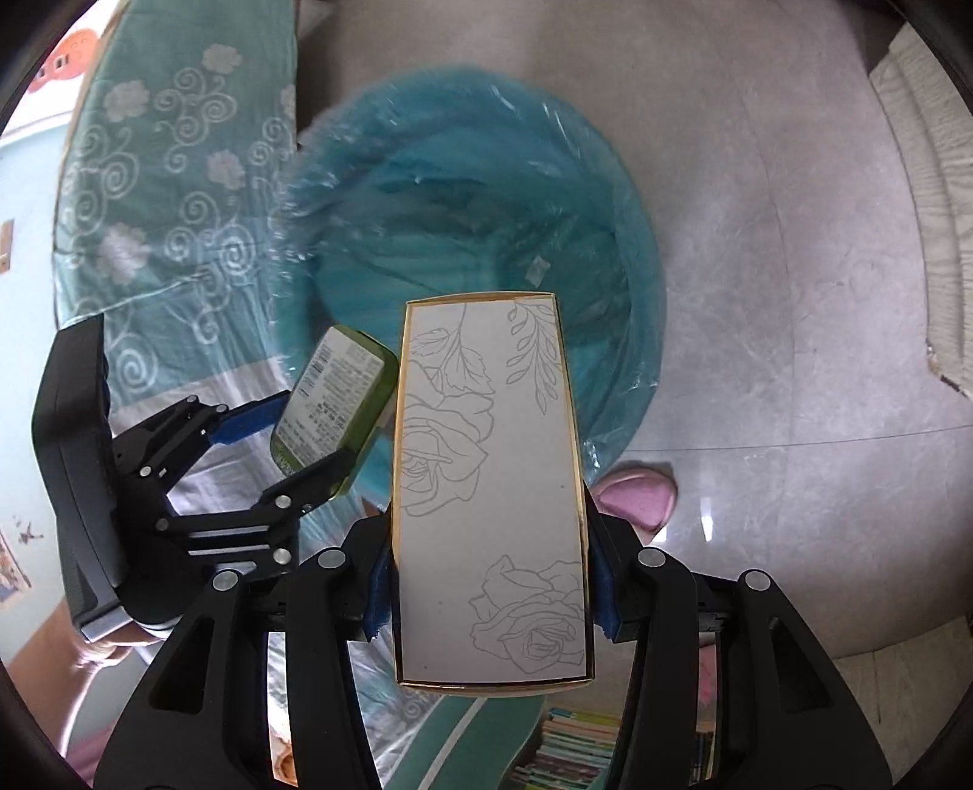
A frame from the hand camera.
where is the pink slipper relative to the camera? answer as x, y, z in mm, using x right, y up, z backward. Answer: [173, -110, -405]
